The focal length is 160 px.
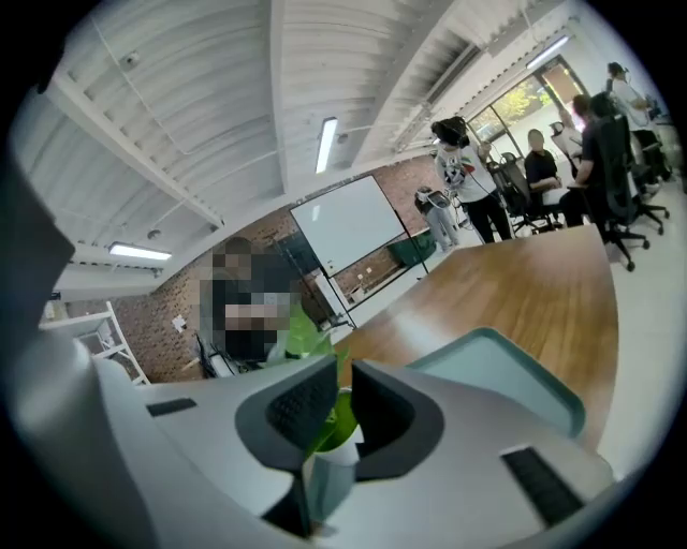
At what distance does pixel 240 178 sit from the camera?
219.6 cm

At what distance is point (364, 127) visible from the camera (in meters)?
2.198

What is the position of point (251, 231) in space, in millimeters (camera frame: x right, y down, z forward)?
(-1818, -834, 2921)

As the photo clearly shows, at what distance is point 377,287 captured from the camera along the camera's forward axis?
3.381 metres

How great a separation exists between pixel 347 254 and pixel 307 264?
36.75 inches

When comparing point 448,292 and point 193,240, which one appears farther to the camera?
point 193,240

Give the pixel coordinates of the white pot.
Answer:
[329, 472]

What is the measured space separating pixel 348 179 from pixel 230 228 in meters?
2.778

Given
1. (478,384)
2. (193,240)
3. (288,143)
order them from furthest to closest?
(193,240), (288,143), (478,384)

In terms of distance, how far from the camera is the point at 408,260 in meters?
3.255

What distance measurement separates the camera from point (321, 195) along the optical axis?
1.788m

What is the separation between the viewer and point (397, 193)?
12.079 feet

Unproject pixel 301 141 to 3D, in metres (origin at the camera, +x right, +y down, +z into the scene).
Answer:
(-0.687, -2.144, 2.163)

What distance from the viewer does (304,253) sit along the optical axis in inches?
99.15

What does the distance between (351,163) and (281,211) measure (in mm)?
1984

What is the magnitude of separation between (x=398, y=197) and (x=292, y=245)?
284.6 cm

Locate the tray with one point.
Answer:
(505, 369)

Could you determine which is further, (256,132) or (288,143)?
(288,143)

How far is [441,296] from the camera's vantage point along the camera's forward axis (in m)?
0.448
